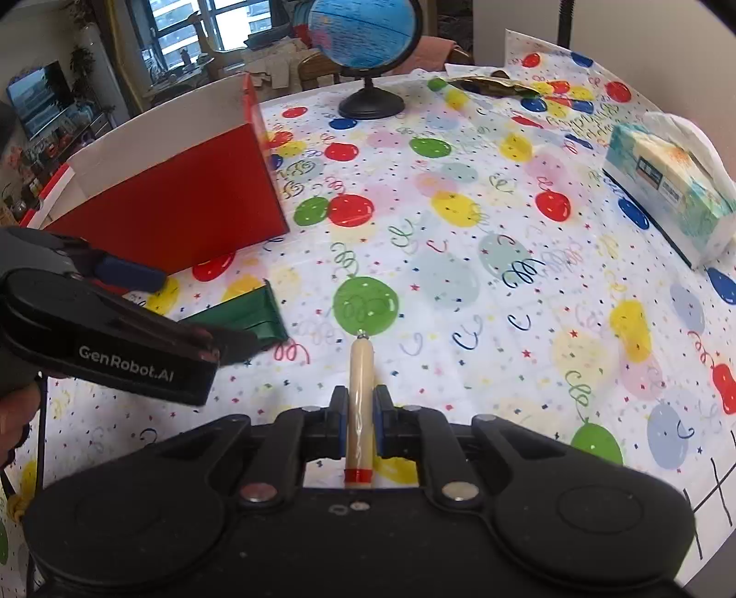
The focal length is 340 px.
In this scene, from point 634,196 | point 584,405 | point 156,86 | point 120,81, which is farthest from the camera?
point 120,81

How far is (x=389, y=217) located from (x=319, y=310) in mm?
103

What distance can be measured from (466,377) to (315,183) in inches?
9.18

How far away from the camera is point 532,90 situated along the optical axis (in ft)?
1.332

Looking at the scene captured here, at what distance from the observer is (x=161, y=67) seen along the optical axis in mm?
3110

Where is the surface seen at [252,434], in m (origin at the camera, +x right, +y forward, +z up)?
(-0.030, 0.086, -0.033)

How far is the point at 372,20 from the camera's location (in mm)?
281

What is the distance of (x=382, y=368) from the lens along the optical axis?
19.8 cm

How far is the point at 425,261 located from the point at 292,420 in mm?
178

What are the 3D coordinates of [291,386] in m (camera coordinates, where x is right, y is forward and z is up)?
(-0.041, 0.197, -0.043)

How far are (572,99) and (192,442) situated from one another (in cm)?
60.5

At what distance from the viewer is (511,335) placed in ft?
0.656

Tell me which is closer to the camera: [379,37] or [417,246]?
[417,246]

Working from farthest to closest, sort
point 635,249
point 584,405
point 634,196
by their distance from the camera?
point 634,196 > point 635,249 > point 584,405

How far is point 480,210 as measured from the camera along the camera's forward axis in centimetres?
26.9

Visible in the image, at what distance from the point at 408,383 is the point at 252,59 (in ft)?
8.363

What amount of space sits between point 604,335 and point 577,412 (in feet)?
0.207

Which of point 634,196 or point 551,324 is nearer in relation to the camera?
point 551,324

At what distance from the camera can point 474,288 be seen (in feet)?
0.734

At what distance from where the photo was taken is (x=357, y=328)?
0.709ft

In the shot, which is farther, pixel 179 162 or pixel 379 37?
pixel 379 37

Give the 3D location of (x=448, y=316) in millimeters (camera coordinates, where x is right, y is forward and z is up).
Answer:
(55, 213, -2)

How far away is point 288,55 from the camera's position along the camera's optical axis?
1461 mm
